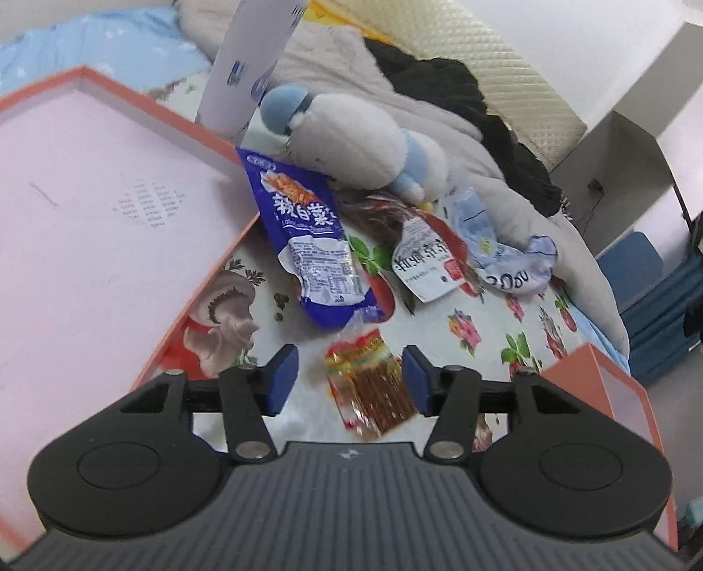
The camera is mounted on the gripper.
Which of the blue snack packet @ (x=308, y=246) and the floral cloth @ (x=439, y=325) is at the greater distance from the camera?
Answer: the floral cloth
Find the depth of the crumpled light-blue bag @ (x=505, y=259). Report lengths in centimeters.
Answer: 47.0 centimeters
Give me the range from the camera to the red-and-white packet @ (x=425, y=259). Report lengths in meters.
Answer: 0.370 meters
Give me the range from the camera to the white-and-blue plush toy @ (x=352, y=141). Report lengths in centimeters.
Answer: 31.8 centimeters
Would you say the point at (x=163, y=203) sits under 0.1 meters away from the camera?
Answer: no
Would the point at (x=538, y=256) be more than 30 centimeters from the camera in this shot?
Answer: yes
